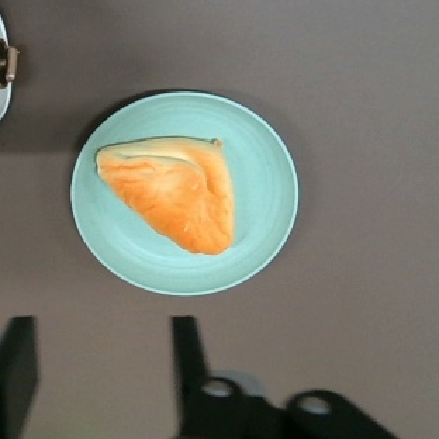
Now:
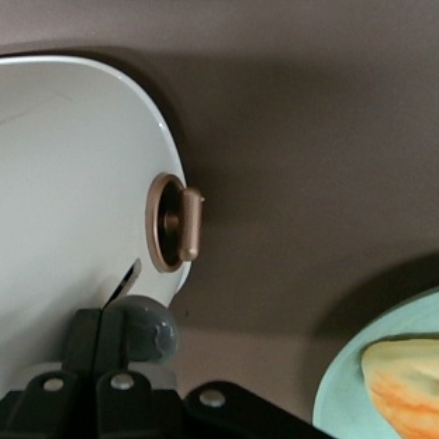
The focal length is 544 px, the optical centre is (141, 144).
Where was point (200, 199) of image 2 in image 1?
[17, 52]
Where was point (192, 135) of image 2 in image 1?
[12, 30]
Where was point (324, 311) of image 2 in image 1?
[79, 134]
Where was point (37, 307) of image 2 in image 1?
out of view
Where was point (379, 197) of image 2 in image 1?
[105, 66]
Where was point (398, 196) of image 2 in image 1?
[114, 65]
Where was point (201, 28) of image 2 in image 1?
out of view
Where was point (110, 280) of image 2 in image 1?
out of view
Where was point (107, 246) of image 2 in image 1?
out of view
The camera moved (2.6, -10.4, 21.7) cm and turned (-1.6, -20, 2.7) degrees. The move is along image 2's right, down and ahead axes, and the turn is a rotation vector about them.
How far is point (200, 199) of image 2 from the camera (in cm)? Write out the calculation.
Match in image 1: (17, 52)
Lens distortion: small
Corrected for the turn = (17, 52) rotated by (1.6, 20, -2.7) degrees = (205, 39)
Parallax in y = 39 - 199 = -160 px
Pixels from centre = 39 - 144 = -105 px
Depth = (focal length * move down - pixels from centre * move ahead) / parallax = (544 * (-10.4) - (-105) * 21.7) / (-160) = (-5657.6 - (-2278.5)) / (-160) = -3379.1 / (-160) = 21.1 cm
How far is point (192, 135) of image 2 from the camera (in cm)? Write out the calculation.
Match in image 1: (12, 30)
Lens distortion: small
Corrected for the turn = (12, 30) rotated by (1.6, 20, -2.7) degrees = (199, 18)
Parallax in y = 18 - 135 = -117 px
Pixels from centre = 18 - 144 = -126 px
Depth = (focal length * move down - pixels from centre * move ahead) / parallax = (544 * (-10.4) - (-126) * 21.7) / (-117) = (-5657.6 - (-2734.2)) / (-117) = -2923.4 / (-117) = 25.0 cm
